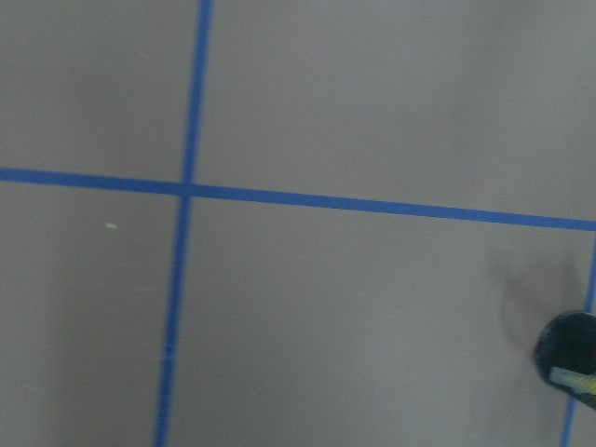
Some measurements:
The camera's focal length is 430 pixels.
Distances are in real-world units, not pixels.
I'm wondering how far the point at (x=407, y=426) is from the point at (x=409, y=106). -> Approx. 11.6 inches.
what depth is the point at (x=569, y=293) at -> Approx. 16.9 inches.
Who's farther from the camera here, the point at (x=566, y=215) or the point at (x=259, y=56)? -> The point at (x=566, y=215).
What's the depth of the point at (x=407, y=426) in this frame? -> Approx. 16.0 inches.
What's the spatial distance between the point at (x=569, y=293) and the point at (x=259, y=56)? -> Approx. 14.7 inches.
